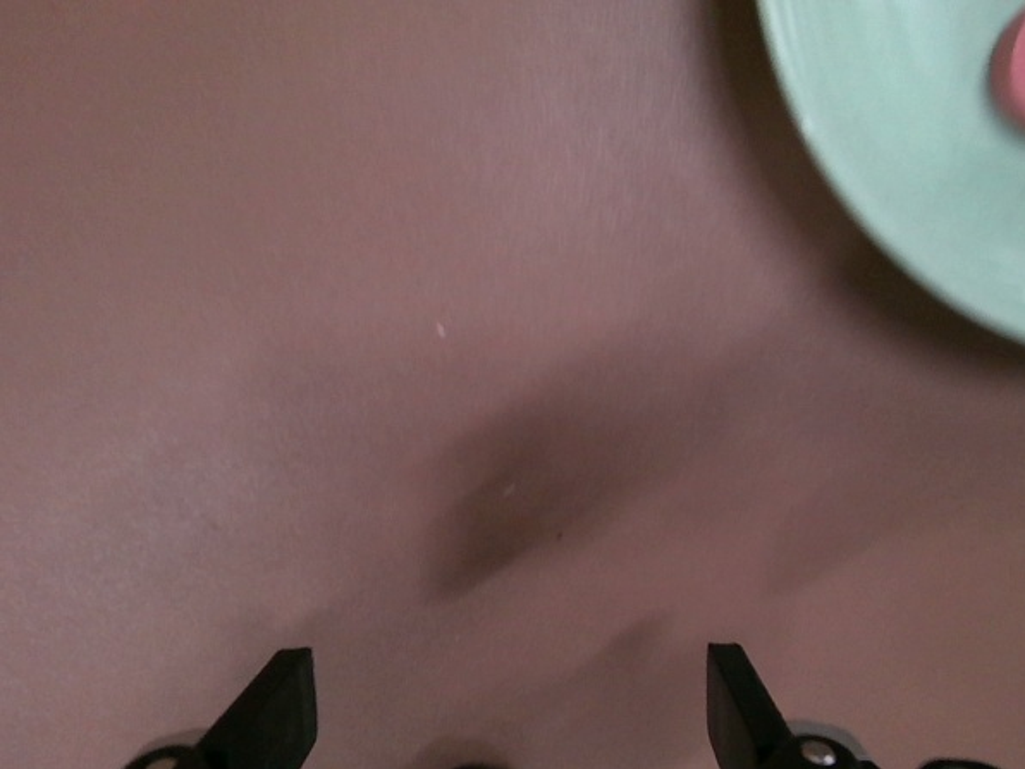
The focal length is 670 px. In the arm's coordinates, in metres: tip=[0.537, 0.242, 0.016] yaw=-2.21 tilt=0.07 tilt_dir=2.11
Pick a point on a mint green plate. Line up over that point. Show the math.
Mint green plate: pixel (984, 207)
Spot straight below the gripper: (516, 615)
Gap right in the image ≈ 0.116 m
Gap up in the image ≈ 0.107 m
Image right, in the arm's axes = (cos(yaw), sin(yaw)) = (cos(-2.21), sin(-2.21)) = (-0.597, -0.803)
Image up, in the arm's axes = (-sin(yaw), cos(yaw)) = (0.803, -0.597)
Move = gap right × image right + gap up × image up = 0.116 × (-0.597, -0.803) + 0.107 × (0.803, -0.597) = (0.017, -0.157) m
Target = tip + move = (0.537, 0.242) + (0.017, -0.157) = (0.554, 0.085) m
Distance to move = √(0.017² + (-0.157)²) = 0.158 m
Lined up to begin with (within 0.02 m)? 0.158 ≥ 0.02, so no
